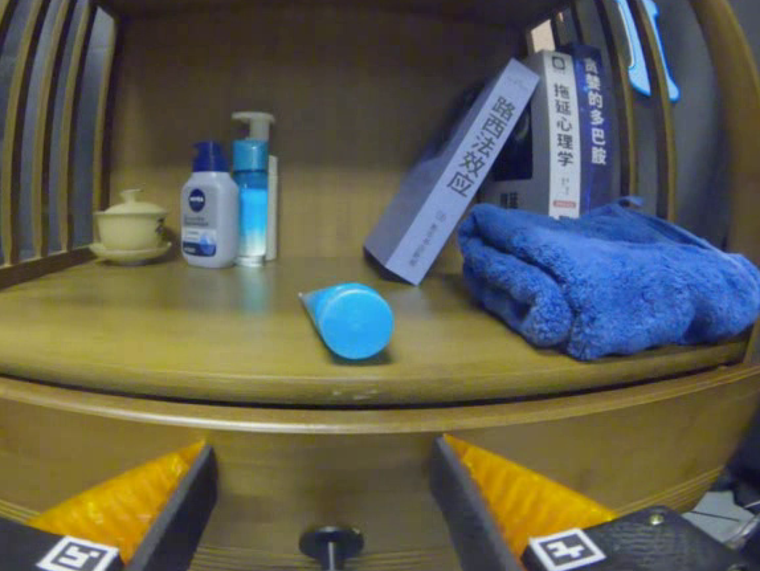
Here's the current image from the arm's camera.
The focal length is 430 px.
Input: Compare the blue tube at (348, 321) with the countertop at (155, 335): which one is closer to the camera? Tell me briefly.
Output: The blue tube is closest.
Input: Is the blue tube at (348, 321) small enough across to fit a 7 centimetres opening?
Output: Yes.
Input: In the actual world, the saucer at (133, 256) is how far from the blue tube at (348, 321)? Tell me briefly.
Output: My estimate is 32.2 centimetres.
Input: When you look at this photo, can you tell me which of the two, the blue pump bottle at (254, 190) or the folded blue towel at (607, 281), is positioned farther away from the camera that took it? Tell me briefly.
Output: Probably the blue pump bottle.
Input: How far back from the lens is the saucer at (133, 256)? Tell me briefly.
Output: That's 41.5 centimetres.
